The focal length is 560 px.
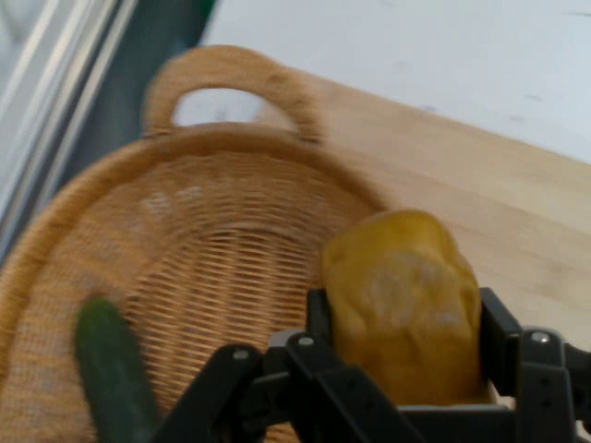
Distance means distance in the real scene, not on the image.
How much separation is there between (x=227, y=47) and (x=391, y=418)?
23.4cm

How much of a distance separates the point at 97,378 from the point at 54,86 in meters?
0.285

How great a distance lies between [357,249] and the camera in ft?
0.575

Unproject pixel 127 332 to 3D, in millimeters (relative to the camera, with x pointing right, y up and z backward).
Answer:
(-108, -72, -361)

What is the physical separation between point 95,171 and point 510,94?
0.282m

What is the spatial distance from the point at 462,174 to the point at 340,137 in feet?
0.289

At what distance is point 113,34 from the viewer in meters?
0.559

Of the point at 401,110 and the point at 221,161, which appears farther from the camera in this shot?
the point at 401,110

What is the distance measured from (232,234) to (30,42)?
0.281 m

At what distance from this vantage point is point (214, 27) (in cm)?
45.6

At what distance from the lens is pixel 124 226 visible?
1.233 ft

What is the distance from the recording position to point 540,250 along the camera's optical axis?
1.167ft

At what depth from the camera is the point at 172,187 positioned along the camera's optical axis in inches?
14.57

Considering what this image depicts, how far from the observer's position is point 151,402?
33.8 cm

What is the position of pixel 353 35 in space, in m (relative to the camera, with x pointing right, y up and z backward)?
(0.044, 0.143, -0.431)

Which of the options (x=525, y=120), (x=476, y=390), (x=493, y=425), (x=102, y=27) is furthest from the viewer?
(x=102, y=27)

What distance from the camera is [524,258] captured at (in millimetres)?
356

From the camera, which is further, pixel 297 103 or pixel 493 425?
pixel 297 103

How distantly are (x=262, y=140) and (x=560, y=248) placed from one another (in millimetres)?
198

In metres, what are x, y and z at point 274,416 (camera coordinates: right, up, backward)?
(-0.005, -0.046, -0.130)

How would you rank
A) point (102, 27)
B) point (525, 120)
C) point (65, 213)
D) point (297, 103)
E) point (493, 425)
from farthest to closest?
point (102, 27), point (525, 120), point (65, 213), point (297, 103), point (493, 425)

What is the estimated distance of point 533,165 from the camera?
37.2cm
